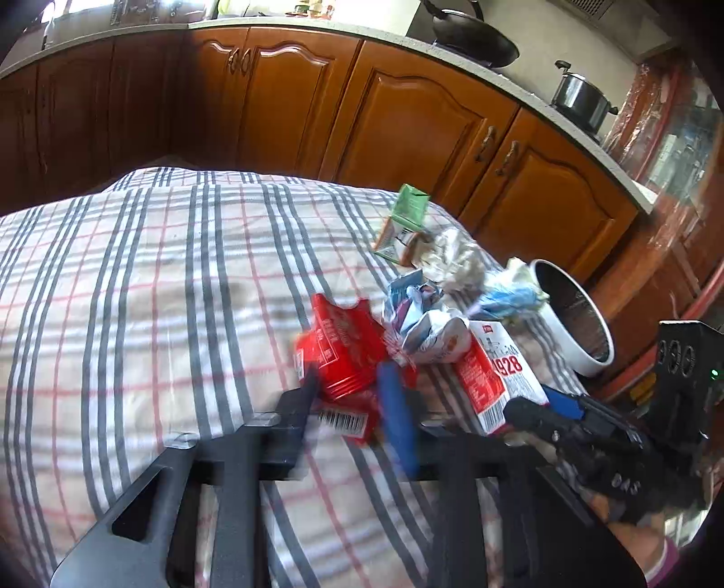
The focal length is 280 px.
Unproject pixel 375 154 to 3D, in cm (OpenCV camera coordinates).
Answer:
(7.4, -40.9, 72.0)

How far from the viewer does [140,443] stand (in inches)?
3.93

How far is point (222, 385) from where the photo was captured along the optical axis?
0.140 metres

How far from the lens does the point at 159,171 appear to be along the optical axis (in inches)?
14.25

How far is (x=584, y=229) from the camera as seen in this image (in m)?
0.543

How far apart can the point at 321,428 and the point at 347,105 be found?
31.74 inches

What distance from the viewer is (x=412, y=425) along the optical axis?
0.075 meters

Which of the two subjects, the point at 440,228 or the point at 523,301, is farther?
the point at 440,228

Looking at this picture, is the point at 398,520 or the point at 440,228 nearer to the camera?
the point at 398,520

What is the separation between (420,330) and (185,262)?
175 millimetres

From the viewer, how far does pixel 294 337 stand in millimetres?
178

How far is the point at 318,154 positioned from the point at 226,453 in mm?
884

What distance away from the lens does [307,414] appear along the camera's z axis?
0.082 metres

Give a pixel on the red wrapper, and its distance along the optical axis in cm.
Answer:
(343,348), 11.3 cm

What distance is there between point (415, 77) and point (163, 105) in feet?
3.560

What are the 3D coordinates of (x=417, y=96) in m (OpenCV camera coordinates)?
(0.177, -0.519, 0.568)

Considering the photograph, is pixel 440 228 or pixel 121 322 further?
pixel 440 228

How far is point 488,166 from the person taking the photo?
0.601 meters
